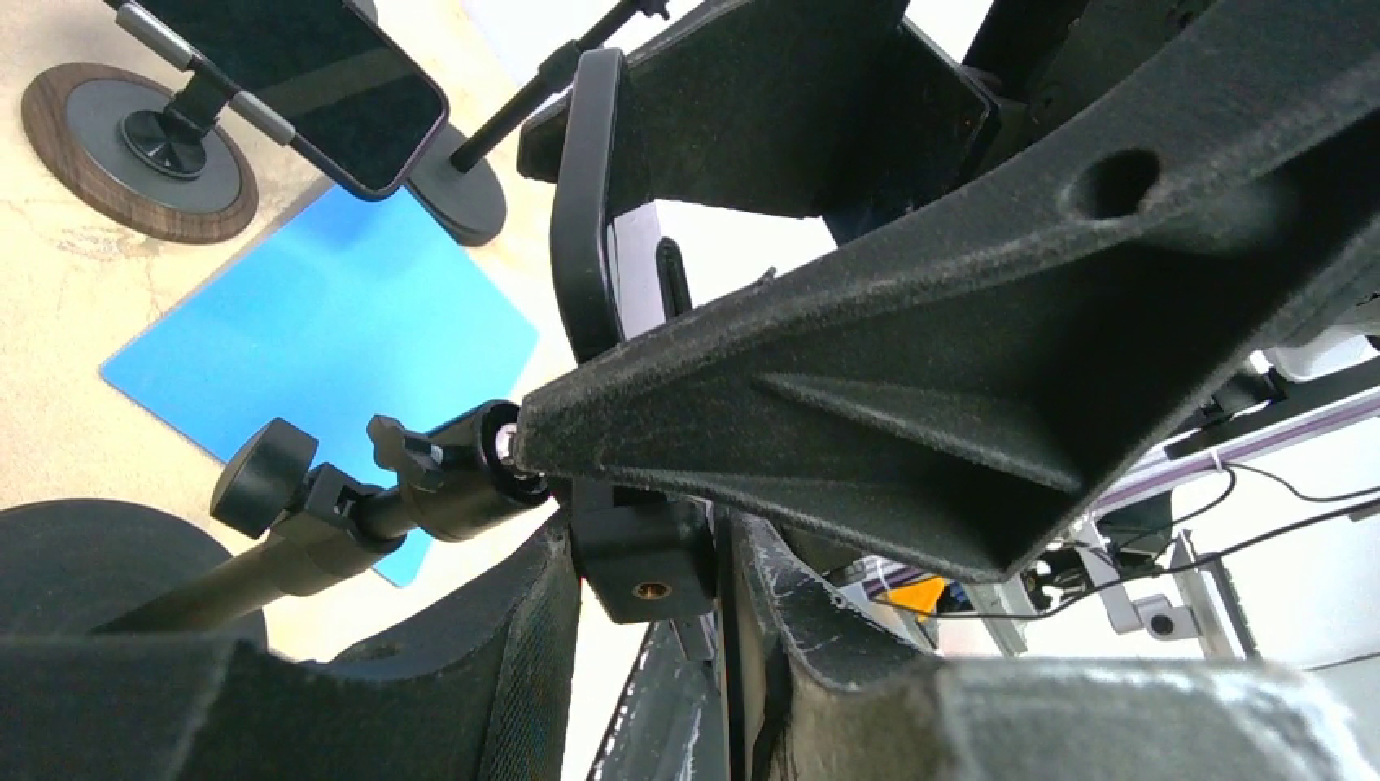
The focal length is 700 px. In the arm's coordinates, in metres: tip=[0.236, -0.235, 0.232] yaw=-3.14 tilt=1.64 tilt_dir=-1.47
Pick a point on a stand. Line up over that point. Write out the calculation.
Stand: pixel (135, 150)
Spot straight below the gripper: (156, 779)
Offset right in the image ~ -0.152 m
Offset up in the image ~ 0.219 m
Image right, in the arm's axes = (cos(yaw), sin(yaw)) = (cos(-3.14), sin(-3.14)) = (-1.000, -0.002)
Image up, in the arm's axes = (-sin(yaw), cos(yaw)) = (0.002, -1.000)
Move = offset right * image right + offset up * image up = -0.152 * (-1.000, -0.002) + 0.219 * (0.002, -1.000) = (0.152, -0.219) m
Goal = tip + move = (0.236, -0.235) + (0.152, -0.219) = (0.388, -0.454) m
Length of the move = sqrt(0.152**2 + (-0.219)**2) = 0.267 m
Lined up before moving (within 0.02 m)? 0.267 >= 0.02, so no
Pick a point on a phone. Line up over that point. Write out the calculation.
Phone: pixel (300, 52)
Spot straight below the gripper: (156, 779)
Offset right in the image ~ -0.131 m, ignoring height (the point only appears right of the landing spot because of the viewpoint)
Offset up in the image ~ 0.240 m
Image right, in the arm's axes = (cos(yaw), sin(yaw)) = (cos(-3.14), sin(-3.14)) = (-1.000, -0.002)
Image up, in the arm's axes = (-sin(yaw), cos(yaw)) = (0.002, -1.000)
Move = offset right * image right + offset up * image up = -0.131 * (-1.000, -0.002) + 0.240 * (0.002, -1.000) = (0.131, -0.240) m
Goal = tip + move = (0.236, -0.235) + (0.131, -0.240) = (0.367, -0.475) m
Length of the move = sqrt(0.131**2 + (-0.240)**2) = 0.273 m
Lined up before moving (within 0.02 m)? 0.273 >= 0.02, so no
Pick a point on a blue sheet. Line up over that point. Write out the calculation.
Blue sheet: pixel (357, 326)
Spot straight below the gripper: (156, 779)
Offset right in the image ~ -0.030 m, ignoring height (the point only appears right of the landing spot because of the viewpoint)
Offset up in the image ~ 0.224 m
Image right, in the arm's axes = (cos(yaw), sin(yaw)) = (cos(-3.14), sin(-3.14)) = (-1.000, -0.002)
Image up, in the arm's axes = (-sin(yaw), cos(yaw)) = (0.002, -1.000)
Move = offset right * image right + offset up * image up = -0.030 * (-1.000, -0.002) + 0.224 * (0.002, -1.000) = (0.030, -0.224) m
Goal = tip + move = (0.236, -0.235) + (0.030, -0.224) = (0.266, -0.459) m
Length of the move = sqrt(0.030**2 + (-0.224)**2) = 0.226 m
Lined up before moving (within 0.02 m)? 0.226 >= 0.02, so no
